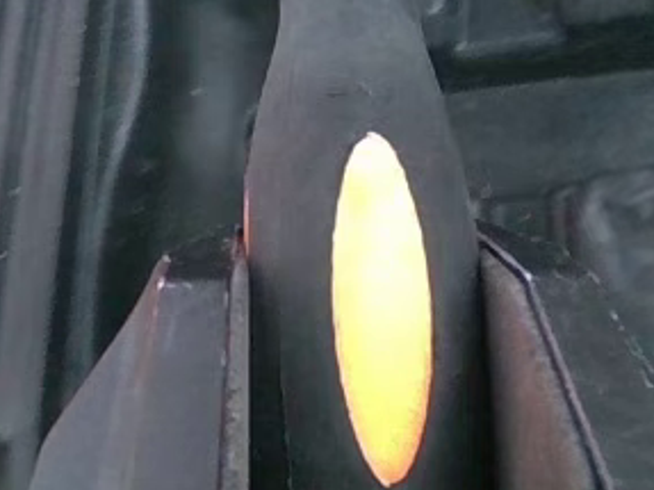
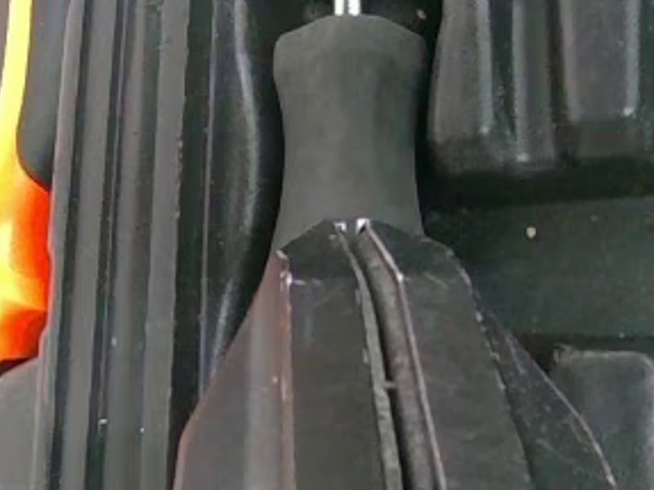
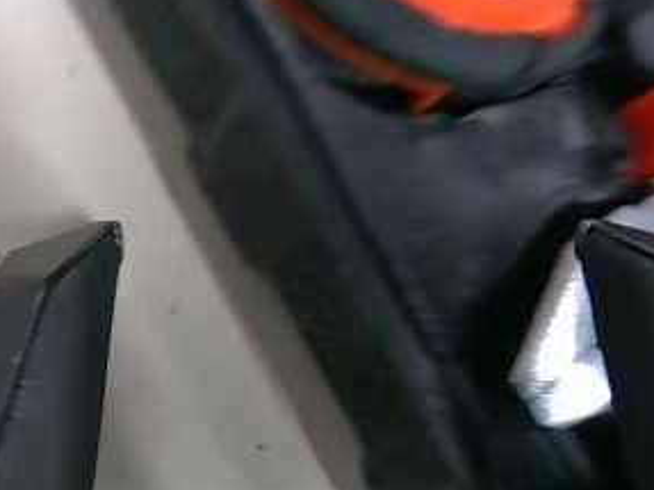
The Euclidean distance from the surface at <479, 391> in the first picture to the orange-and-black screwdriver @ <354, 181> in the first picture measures 2 centimetres.
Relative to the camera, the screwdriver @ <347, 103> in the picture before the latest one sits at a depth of 11 centimetres.
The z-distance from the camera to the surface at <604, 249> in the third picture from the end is 11 centimetres.
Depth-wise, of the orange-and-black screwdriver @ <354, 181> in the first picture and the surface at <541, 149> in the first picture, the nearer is the orange-and-black screwdriver @ <354, 181> in the first picture.
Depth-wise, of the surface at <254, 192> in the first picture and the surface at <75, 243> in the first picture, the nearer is the surface at <254, 192> in the first picture.
